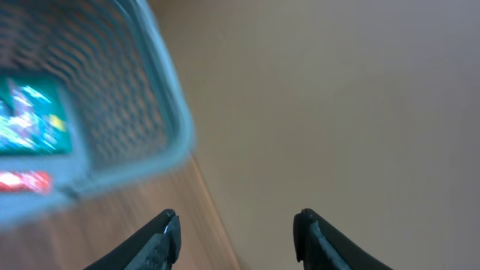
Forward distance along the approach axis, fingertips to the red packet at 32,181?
Approximately 23.5 centimeters.
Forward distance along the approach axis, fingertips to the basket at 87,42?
Approximately 35.5 centimeters.
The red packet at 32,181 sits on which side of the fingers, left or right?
Pretty sure it's left.
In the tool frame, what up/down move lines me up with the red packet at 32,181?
The gripper should go 15.8 centimeters down.
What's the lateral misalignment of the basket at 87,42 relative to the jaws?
Looks like 25.4 centimeters left.
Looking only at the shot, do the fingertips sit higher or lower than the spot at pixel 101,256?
In the shot, the fingertips appear higher than the spot at pixel 101,256.
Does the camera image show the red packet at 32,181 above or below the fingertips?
The red packet at 32,181 appears above the fingertips in the camera image.
